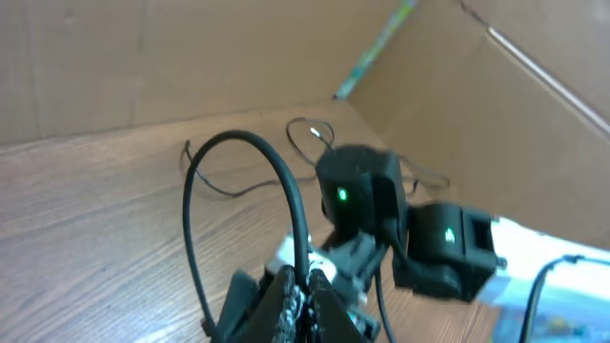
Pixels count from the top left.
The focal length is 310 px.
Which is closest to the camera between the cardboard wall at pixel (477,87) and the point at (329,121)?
The cardboard wall at pixel (477,87)
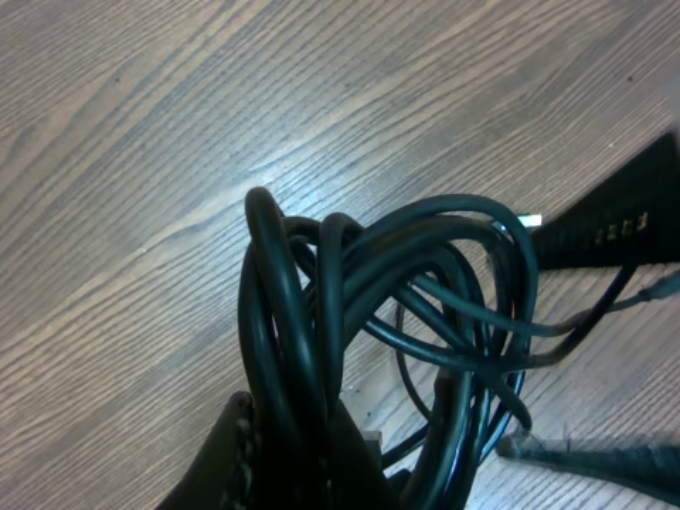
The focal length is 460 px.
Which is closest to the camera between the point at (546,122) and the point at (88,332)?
The point at (88,332)
